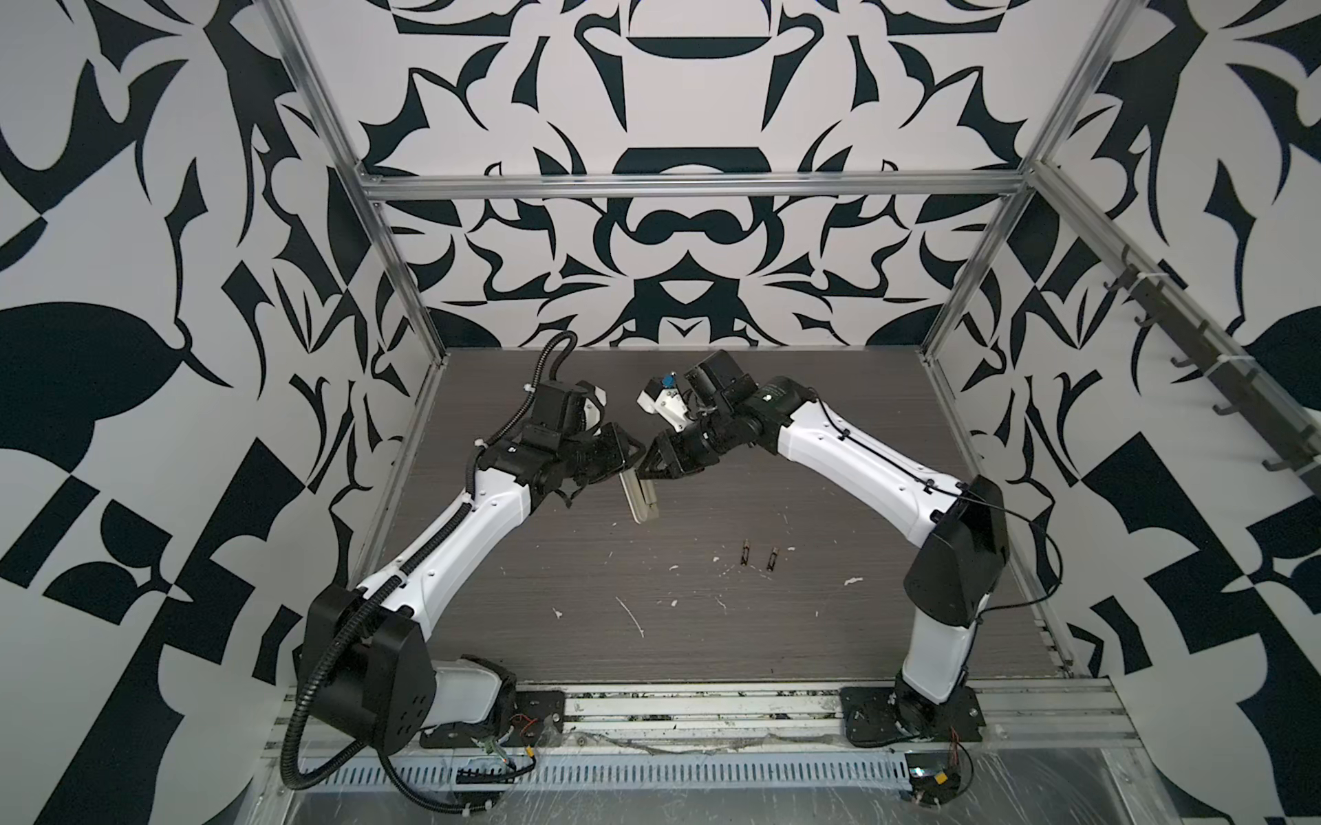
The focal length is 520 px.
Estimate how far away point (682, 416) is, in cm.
73.7
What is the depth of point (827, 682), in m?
0.79
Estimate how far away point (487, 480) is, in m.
0.56
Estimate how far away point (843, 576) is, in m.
0.89
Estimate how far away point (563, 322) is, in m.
1.21
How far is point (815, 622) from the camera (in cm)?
84.4
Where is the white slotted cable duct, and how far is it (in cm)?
(418, 776), 71.0 cm
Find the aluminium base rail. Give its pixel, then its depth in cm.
(725, 723), 75.0 cm
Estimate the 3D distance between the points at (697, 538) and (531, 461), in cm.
44.2
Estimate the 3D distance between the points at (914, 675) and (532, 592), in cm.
57.3
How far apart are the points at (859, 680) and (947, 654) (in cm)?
25.4
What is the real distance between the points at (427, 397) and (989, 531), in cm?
112.5
